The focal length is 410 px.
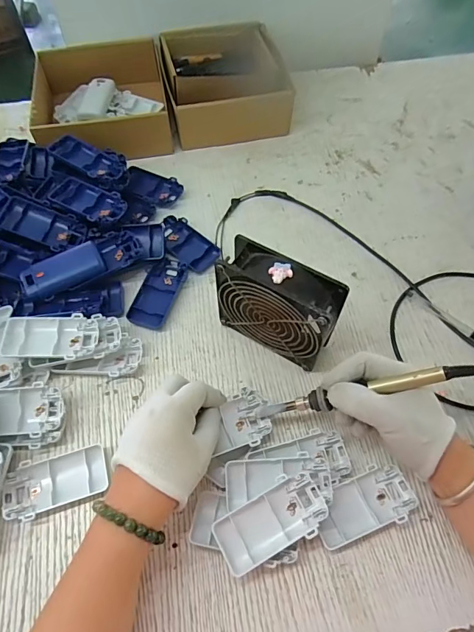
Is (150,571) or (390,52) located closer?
(150,571)

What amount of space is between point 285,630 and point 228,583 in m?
0.058

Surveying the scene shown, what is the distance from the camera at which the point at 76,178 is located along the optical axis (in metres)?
0.523

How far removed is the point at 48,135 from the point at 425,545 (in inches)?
25.65

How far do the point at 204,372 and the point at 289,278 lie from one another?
0.152 metres

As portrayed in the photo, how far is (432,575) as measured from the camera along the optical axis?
355 millimetres

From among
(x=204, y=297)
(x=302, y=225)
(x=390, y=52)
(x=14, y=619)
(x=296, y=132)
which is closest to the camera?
(x=14, y=619)

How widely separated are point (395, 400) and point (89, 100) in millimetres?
620

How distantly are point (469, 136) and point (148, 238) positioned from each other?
49.8cm

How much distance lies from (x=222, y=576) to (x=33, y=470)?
203 mm

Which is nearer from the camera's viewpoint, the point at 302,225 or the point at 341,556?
the point at 341,556

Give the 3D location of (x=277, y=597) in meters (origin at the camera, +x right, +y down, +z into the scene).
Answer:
(0.035, 0.239, 0.349)

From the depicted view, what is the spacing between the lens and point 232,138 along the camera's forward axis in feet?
2.026

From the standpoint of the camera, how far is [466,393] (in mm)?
430

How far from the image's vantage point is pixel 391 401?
1.125 feet

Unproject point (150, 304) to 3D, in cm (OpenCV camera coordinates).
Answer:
(-10.1, -1.3, 48.0)

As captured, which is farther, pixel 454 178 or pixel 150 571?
pixel 454 178

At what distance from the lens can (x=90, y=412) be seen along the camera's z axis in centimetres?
43.1

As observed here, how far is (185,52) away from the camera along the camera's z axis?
658mm

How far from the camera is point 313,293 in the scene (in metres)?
0.366

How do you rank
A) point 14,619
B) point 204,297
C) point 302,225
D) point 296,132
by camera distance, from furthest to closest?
point 296,132 > point 302,225 > point 204,297 > point 14,619

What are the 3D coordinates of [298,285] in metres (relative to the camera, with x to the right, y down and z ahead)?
(0.055, -0.027, 0.365)

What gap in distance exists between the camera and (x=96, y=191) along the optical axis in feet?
1.684
